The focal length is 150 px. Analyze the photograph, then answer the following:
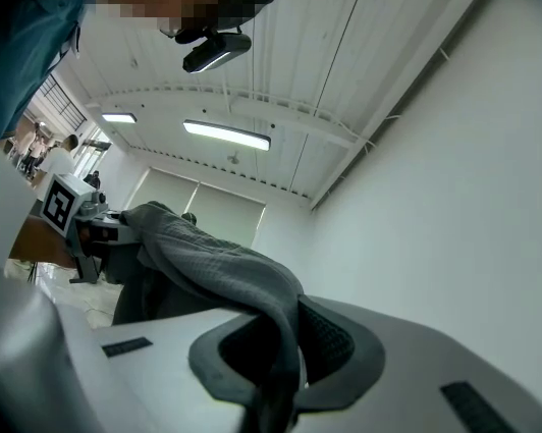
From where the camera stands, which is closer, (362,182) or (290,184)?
(362,182)

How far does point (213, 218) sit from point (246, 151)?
5.205 ft

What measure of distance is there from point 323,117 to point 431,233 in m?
1.488

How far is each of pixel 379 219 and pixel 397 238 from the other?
10.43 inches

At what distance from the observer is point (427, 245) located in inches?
19.01

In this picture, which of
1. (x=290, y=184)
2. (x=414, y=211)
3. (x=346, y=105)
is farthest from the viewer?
(x=290, y=184)

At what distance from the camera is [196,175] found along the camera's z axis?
3.393 meters

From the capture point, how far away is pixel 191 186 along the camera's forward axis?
3451 millimetres

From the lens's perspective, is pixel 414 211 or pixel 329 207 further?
pixel 329 207

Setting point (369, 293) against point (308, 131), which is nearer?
point (369, 293)

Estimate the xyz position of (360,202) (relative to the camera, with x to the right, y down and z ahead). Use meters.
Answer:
(0.851, -0.143, 1.322)

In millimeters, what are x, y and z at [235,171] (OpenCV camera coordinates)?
(-746, -936, 3179)

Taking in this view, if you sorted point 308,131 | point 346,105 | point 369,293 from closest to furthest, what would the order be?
point 369,293 → point 346,105 → point 308,131

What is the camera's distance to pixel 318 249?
7.364ft

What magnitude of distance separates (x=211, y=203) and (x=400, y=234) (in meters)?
3.378

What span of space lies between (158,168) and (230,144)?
8.116 ft

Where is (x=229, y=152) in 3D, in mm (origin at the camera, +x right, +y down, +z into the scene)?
(-736, -1117, 2593)

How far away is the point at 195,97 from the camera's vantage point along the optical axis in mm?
1534

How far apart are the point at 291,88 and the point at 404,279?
5.846 ft

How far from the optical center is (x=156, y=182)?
11.511 ft

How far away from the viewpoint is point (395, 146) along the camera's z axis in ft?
2.944

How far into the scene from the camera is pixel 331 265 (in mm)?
1573

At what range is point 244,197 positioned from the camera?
3.298 meters
